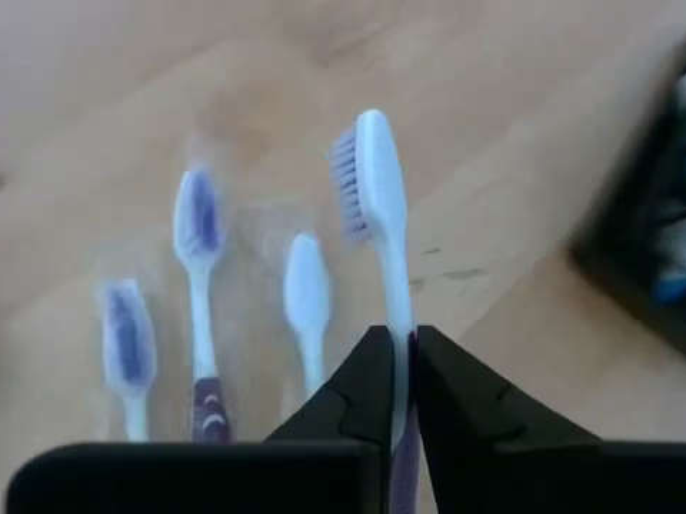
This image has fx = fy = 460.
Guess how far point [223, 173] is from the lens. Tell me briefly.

Point [223, 173] lies at roughly 16.1 cm from the camera.

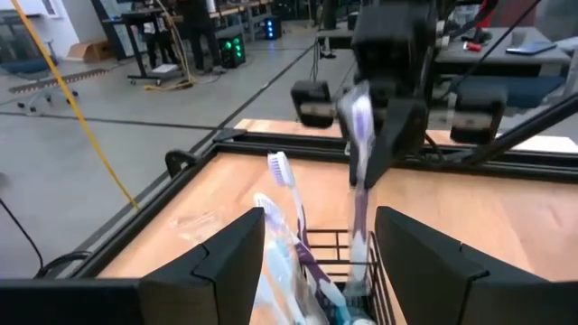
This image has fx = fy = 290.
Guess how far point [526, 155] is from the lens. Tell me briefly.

Point [526, 155] lies at roughly 50.9 cm from the camera.

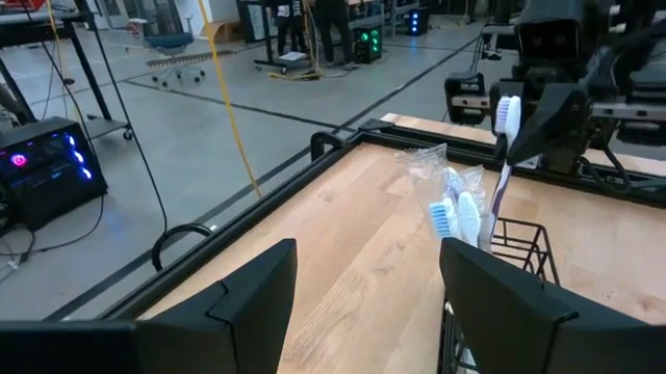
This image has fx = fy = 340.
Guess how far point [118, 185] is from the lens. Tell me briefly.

Point [118, 185] lies at roughly 219.5 cm from the camera.

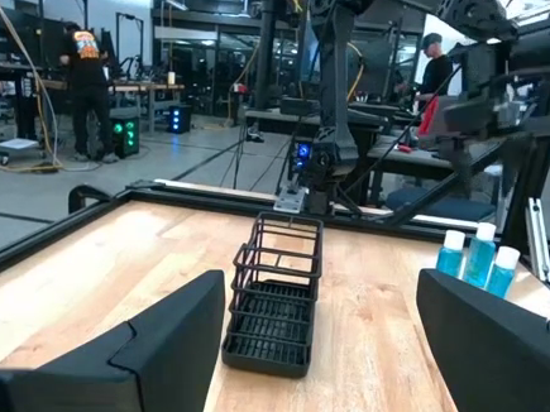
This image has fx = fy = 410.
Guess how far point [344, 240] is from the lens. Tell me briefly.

Point [344, 240] lies at roughly 68.1 cm from the camera.

